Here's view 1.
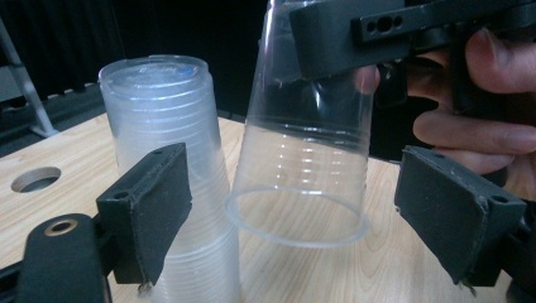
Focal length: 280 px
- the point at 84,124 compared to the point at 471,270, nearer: the point at 471,270
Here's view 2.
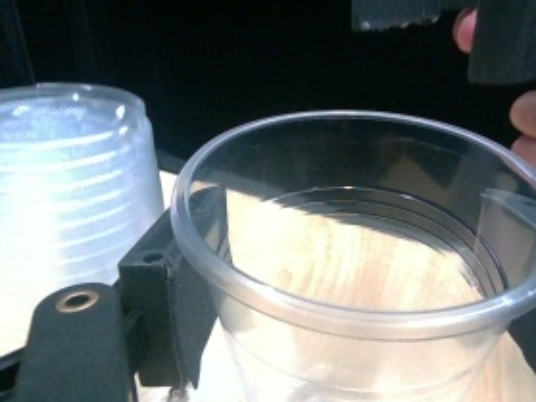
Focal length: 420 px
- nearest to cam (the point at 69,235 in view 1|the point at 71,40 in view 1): the point at 69,235 in view 1
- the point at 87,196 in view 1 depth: 31.5 centimetres
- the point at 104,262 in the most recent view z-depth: 11.5 centimetres
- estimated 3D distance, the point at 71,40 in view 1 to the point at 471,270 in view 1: 242.1 centimetres
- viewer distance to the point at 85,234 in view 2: 11.0 centimetres
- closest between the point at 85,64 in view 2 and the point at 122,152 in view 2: the point at 122,152 in view 2
